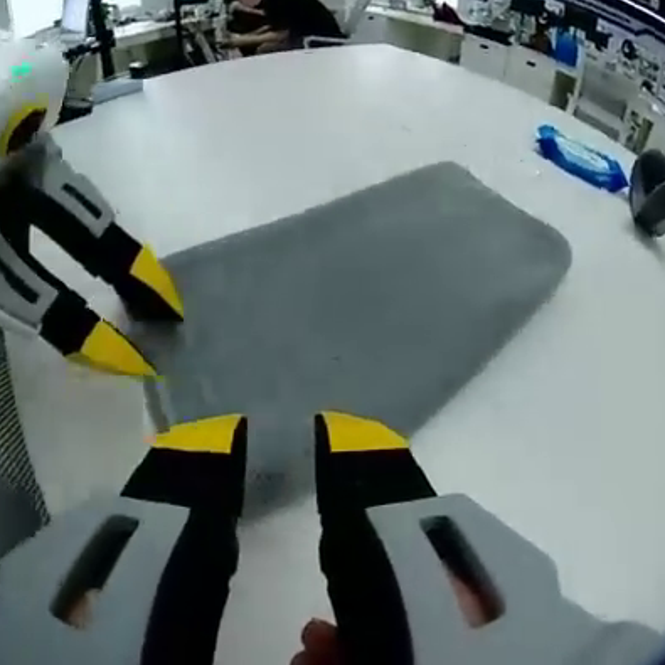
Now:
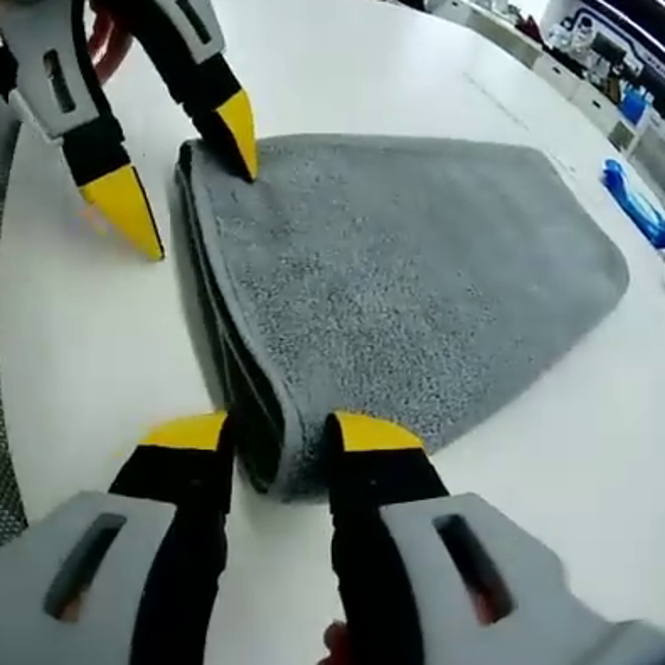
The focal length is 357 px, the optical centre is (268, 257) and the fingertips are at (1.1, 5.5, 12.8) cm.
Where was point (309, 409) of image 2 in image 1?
[263, 461]
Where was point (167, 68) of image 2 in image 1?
[74, 248]
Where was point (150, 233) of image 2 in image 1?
[140, 362]
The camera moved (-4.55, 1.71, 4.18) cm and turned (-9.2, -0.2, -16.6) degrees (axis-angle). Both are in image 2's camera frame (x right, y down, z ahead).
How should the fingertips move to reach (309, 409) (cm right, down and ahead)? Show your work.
In image 1: (263, 461)
Lens distortion: too large to triangulate
Depth ≈ 11.6 cm
Right of the camera ≈ 1.4 cm
Down from the camera ≈ 5.3 cm
From the fingertips = (right, down, depth) - fingertips = (1.4, 5.3, 11.6) - (1.1, 5.5, 12.8) = (0.3, -0.2, -1.2) cm
Between the fingers? yes
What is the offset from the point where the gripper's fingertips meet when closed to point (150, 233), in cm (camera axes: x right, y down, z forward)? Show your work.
In image 1: (140, 362)
Lens distortion: too large to triangulate
Depth ≈ 15.1 cm
Right of the camera ≈ -5.2 cm
Down from the camera ≈ -1.1 cm
From the fingertips = (right, down, depth) - fingertips = (-5.2, -1.1, 15.1) - (1.1, 5.5, 12.8) = (-6.3, -6.6, 2.3) cm
Between the fingers? no
